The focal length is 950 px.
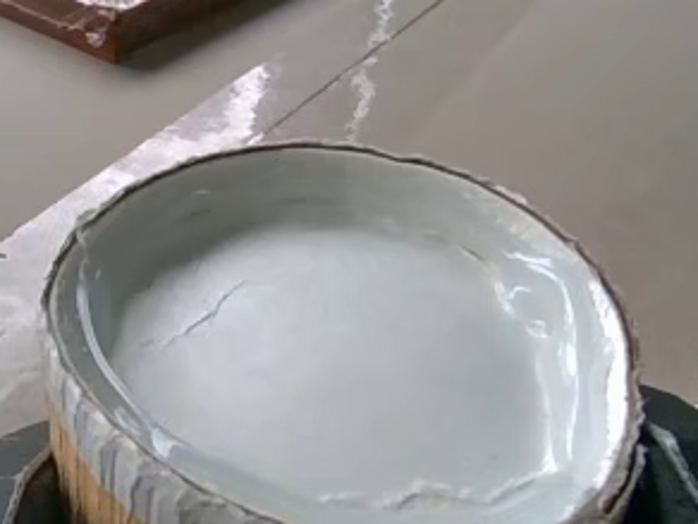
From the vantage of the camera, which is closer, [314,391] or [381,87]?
[314,391]

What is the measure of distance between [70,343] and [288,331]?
21 mm

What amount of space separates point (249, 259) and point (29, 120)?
0.207 meters

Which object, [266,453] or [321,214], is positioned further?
[321,214]

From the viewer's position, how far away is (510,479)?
0.249 feet

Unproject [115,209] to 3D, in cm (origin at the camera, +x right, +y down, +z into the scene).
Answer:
(-2.3, -0.5, 9.4)

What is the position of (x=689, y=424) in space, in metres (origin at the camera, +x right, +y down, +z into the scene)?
(0.030, 0.015, 0.086)

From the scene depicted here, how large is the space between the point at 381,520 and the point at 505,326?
31 millimetres

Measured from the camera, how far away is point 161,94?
30.6cm

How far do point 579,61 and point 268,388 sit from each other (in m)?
0.319

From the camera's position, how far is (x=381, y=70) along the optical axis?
34.1cm

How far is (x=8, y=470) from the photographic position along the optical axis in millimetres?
81

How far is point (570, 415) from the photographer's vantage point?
0.083m

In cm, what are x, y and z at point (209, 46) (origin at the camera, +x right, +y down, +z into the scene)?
(-5.0, -7.5, 33.9)

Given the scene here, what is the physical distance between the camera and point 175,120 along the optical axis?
29.3 centimetres

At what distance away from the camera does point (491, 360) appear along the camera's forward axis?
0.090m

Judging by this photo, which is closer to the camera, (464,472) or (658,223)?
(464,472)

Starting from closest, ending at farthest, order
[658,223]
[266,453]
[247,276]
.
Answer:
[266,453] < [247,276] < [658,223]

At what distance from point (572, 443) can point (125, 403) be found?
0.122 ft

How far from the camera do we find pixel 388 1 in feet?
1.304

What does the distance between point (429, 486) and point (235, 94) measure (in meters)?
0.253

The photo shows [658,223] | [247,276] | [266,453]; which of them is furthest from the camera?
[658,223]

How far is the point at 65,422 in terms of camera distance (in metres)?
0.078
